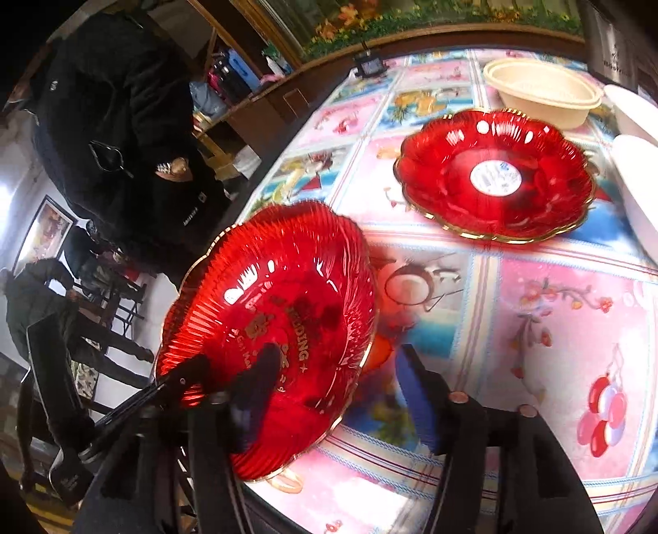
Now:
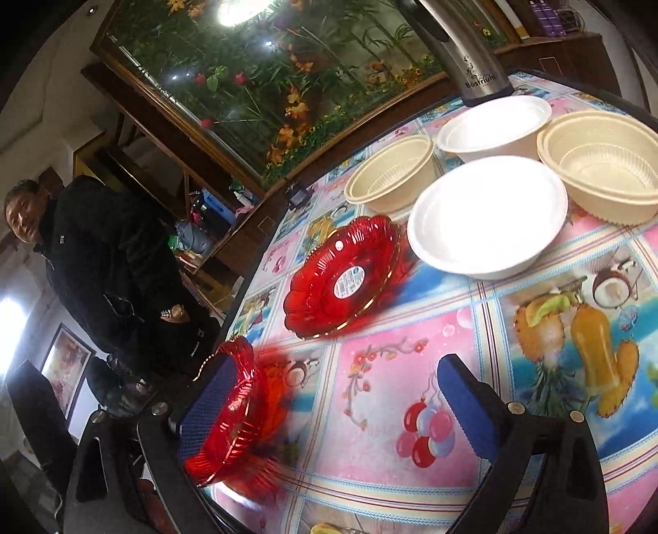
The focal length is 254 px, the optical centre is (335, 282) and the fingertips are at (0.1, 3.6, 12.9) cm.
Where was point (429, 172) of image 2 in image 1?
[584, 115]
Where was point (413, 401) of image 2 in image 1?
[598, 374]
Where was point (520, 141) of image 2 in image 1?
out of view
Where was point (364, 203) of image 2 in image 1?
[509, 97]
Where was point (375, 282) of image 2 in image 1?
[541, 196]
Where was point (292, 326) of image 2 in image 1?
[418, 205]
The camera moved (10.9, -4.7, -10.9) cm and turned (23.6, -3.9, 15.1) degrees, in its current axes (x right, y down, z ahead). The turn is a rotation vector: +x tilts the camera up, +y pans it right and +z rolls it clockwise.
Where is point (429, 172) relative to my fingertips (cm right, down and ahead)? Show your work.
Same point in image 1: (584, 115)
Lens distortion: too large to triangulate
Depth ≈ 27.6 cm
Right of the camera ≈ 11.5 cm
Down from the camera ≈ -13.6 cm
From the fingertips = (right, down, depth) − fingertips = (11.5, -13.6, 27.6) − (0.1, 3.6, 12.9) = (11.4, -17.2, 14.7) cm
Between the fingers? no
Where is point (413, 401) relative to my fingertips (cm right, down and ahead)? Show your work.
Same point in image 1: (598, 374)
Lens distortion: too large to triangulate
Depth ≈ 15.4 cm
Right of the camera ≈ 5.3 cm
Down from the camera ≈ 8.1 cm
From the fingertips = (right, down, depth) − fingertips = (5.3, 8.1, 15.4) − (0.1, 3.6, 12.9) = (5.2, 4.5, 2.5) cm
Between the fingers? no
